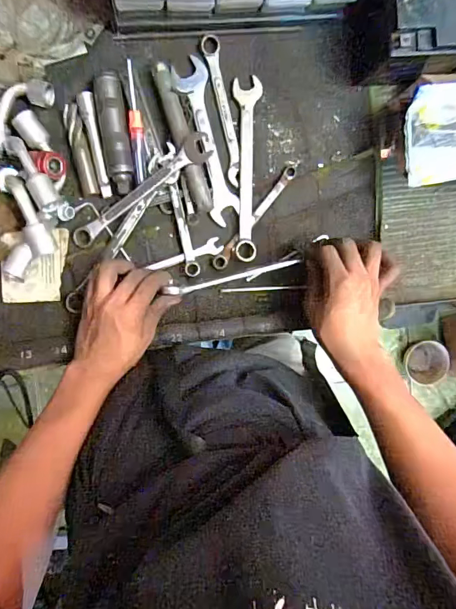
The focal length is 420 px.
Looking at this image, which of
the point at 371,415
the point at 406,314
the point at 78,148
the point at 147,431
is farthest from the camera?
the point at 406,314

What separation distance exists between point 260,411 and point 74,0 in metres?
0.497

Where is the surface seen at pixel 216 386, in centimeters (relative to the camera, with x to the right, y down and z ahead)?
(-1.2, 8.6, 44.6)

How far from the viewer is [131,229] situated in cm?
51.6

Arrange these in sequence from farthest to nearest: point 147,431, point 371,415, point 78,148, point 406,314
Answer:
point 406,314
point 78,148
point 371,415
point 147,431

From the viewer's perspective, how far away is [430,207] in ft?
1.907

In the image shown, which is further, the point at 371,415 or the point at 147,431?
the point at 371,415

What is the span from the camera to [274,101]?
0.533 m

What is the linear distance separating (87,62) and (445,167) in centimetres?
43.8

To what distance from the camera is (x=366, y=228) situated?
0.567m

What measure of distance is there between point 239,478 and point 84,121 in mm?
424

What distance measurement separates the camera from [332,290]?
0.458 m

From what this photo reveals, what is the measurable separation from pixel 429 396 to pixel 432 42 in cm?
119.6

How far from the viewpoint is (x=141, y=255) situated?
1.735 feet

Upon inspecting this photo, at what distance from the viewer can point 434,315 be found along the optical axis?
134.3 centimetres

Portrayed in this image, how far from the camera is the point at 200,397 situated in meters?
0.423

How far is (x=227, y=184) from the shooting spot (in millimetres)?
534

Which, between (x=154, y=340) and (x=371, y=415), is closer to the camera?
(x=371, y=415)

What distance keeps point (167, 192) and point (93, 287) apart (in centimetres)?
14.6

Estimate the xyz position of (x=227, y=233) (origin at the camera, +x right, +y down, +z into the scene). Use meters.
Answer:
(-0.001, -0.090, 0.537)

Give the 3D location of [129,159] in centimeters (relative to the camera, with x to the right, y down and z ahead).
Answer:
(-11.7, -17.2, 50.2)

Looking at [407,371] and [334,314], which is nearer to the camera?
[334,314]

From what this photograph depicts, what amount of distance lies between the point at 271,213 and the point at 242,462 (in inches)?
12.71
